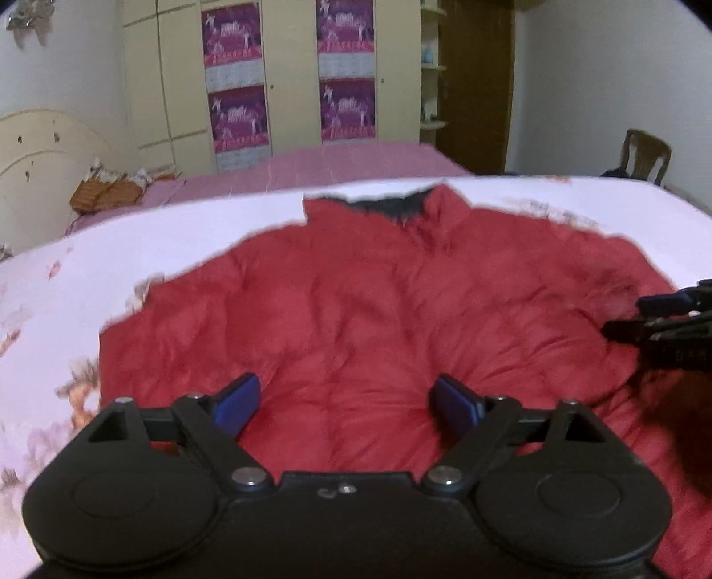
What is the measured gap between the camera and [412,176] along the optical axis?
4.359 ft

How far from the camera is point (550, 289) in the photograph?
240mm

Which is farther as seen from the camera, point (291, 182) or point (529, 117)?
point (529, 117)

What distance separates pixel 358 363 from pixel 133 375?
0.136 metres

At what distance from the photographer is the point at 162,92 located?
1.604 m

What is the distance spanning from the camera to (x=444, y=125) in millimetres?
2461

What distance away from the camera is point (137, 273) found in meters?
0.312

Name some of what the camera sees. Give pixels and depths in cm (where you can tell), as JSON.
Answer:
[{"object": "cream headboard", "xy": [40, 147]}, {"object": "floral white bed sheet", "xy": [67, 290], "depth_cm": 29.5}, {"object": "red puffer jacket", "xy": [378, 312], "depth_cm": 21.9}, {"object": "wooden chair", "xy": [645, 154]}, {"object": "pink cover", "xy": [334, 165], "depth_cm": 146.9}]

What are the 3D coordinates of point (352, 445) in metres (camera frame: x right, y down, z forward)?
(0.000, 0.066, 0.149)

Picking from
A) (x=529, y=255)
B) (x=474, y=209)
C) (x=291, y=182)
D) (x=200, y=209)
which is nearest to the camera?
(x=529, y=255)

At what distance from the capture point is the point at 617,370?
6.70 inches

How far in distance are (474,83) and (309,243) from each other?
119.82 inches

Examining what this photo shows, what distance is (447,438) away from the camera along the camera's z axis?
0.150 metres

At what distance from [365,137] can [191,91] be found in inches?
49.12

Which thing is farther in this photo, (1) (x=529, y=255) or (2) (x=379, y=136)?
(2) (x=379, y=136)

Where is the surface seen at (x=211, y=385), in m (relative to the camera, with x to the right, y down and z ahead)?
(-0.077, 0.044, 0.168)

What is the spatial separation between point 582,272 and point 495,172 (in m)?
3.229

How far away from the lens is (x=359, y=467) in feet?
0.459
